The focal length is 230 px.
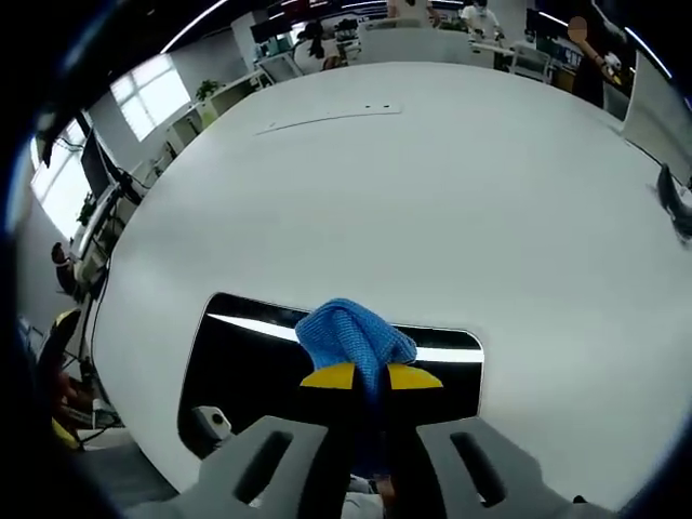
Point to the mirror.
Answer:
(249, 362)

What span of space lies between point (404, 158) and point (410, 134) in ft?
0.205

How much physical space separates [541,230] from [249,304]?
0.271 meters

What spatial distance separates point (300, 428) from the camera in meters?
0.055

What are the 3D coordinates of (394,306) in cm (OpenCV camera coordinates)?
(2.5, 3.0, 15.5)

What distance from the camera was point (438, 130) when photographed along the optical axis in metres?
0.267

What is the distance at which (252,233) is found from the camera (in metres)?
0.219

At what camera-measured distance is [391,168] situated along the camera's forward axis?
23.2cm

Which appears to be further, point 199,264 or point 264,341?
point 199,264

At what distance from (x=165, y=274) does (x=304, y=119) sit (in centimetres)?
35.3

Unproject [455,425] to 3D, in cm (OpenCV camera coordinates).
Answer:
(3.1, 5.2, 5.5)

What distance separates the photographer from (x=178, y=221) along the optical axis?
0.275 metres

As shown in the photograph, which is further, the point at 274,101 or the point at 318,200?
the point at 274,101

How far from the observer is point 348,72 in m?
0.560

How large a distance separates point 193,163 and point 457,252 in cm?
57.5

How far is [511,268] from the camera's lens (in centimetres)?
15.1

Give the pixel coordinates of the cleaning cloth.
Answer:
(354, 335)

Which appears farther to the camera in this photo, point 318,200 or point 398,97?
point 398,97

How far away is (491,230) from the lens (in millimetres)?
171
